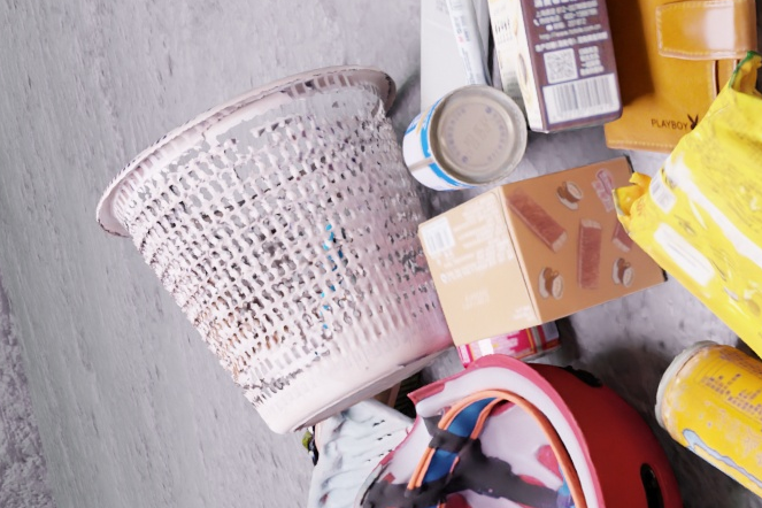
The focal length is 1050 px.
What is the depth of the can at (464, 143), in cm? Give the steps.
Edges: (403, 137), (527, 137)
True span parallel to the image plane: about 7.2 cm
Apparent span = 527 - 403 = 124 px
Distance = focal length * true span / apparent span = 1050 * 7.2 / 124 = 61.0 cm
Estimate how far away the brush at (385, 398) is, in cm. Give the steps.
Edges: (307, 450), (409, 373)
True span parallel to the image plane: about 10.6 cm
Apparent span = sqrt((409 - 307)^2 + (450 - 373)^2) = 128 px
Distance = focal length * true span / apparent span = 1050 * 10.6 / 128 = 87.0 cm
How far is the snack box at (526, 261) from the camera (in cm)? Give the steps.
Edges: (418, 237), (633, 173)
True span parallel to the image plane: about 12.9 cm
Apparent span = sqrt((633 - 418)^2 + (237 - 173)^2) = 224 px
Distance = focal length * true span / apparent span = 1050 * 12.9 / 224 = 60.5 cm
